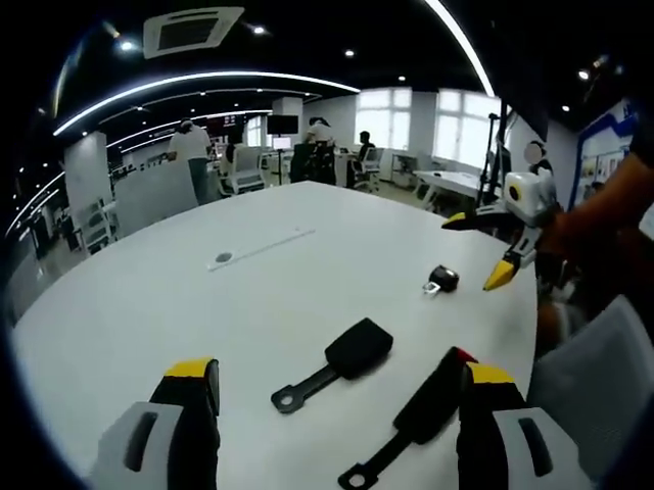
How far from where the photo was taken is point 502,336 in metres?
0.260

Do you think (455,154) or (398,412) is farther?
(455,154)

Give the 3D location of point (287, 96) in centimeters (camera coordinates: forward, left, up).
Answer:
(474.6, 143.6, 471.6)

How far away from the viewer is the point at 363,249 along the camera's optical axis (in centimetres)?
48.9

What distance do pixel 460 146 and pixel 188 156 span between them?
173.74 inches

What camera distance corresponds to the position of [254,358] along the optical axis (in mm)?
242

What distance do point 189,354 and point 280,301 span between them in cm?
17.0

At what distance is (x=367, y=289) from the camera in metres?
0.370

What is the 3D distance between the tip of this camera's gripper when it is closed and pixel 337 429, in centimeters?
12.5

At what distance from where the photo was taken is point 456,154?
3369 mm

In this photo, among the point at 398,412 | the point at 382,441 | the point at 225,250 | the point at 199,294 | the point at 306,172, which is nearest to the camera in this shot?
the point at 382,441

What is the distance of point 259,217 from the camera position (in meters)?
0.670

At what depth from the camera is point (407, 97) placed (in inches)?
138.21

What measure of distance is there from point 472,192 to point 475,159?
2.548 meters

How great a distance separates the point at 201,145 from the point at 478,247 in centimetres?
275.3

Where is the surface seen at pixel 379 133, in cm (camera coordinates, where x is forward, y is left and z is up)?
(432.8, -96.8, 297.4)

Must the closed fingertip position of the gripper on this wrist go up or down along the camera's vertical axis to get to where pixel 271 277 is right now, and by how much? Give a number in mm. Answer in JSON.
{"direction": "up", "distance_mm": 28}

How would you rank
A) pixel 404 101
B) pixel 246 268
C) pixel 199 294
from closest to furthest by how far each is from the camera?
pixel 199 294, pixel 246 268, pixel 404 101

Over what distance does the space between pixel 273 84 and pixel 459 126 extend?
4.311 meters

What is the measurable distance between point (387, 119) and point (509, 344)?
515.1cm

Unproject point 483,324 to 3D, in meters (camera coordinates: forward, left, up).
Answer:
(0.287, -0.240, -0.104)

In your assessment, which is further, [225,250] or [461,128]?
[461,128]

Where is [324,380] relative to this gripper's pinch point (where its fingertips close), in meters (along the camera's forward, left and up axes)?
(0.102, 0.019, -0.076)

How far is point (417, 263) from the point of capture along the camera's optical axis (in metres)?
0.440

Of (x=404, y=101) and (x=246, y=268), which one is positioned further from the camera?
(x=404, y=101)

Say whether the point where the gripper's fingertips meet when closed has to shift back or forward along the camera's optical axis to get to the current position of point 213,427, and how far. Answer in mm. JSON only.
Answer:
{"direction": "back", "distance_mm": 66}

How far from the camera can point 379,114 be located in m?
4.142
